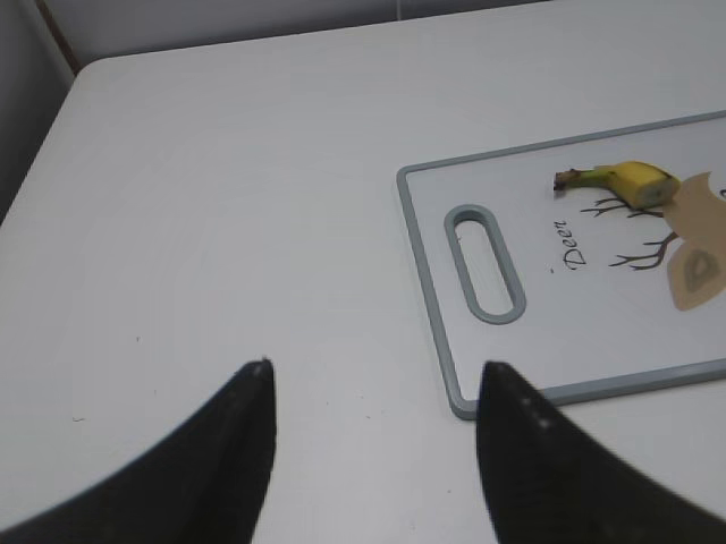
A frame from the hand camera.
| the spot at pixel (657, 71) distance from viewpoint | 536 millimetres |
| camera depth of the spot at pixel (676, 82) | 523 millimetres |
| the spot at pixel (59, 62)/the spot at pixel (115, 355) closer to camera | The spot at pixel (115, 355) |
